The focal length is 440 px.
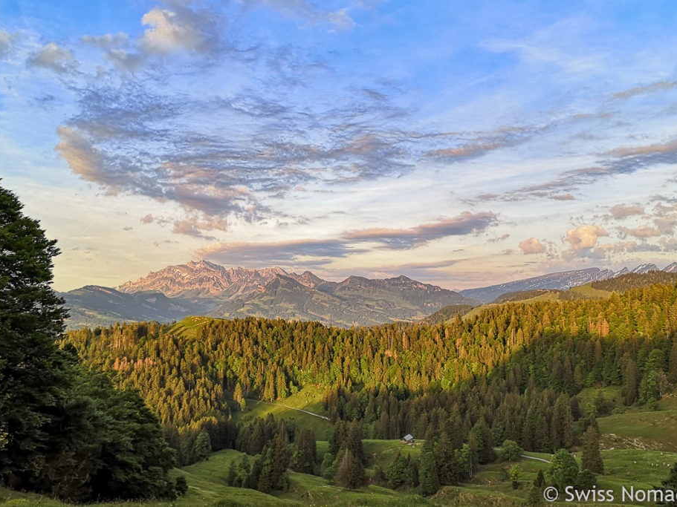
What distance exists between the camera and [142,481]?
5625cm

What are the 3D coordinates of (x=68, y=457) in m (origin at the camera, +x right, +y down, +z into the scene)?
(-25.44, 19.24, 40.99)

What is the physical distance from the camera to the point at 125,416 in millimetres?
60797

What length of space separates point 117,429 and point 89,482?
6.59 metres

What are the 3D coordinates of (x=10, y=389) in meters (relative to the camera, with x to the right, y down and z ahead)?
(-29.04, 12.01, 38.30)

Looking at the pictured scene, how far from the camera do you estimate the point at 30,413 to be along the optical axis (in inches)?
1475

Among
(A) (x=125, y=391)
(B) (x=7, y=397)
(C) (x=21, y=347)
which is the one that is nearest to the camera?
(B) (x=7, y=397)

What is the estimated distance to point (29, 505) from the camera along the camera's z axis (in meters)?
26.5

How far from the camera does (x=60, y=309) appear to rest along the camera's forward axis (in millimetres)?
43955

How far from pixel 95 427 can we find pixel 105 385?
1953 cm

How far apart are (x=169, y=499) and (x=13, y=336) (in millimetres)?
30306

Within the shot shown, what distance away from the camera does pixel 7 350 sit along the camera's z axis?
125 ft

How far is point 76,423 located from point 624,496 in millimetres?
79340

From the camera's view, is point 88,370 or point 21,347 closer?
point 21,347

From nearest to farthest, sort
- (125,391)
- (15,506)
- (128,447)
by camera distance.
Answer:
(15,506) < (128,447) < (125,391)

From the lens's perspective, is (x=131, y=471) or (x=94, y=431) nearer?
(x=94, y=431)

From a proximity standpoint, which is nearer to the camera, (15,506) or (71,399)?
(15,506)

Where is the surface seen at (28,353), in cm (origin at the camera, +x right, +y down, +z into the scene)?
(-2860, 925, 4003)

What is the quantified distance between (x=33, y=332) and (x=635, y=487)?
92376mm

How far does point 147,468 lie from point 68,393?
83.7ft

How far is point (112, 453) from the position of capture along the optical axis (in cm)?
5310

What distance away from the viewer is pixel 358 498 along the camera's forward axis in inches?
1568

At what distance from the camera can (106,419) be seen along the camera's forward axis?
157 ft
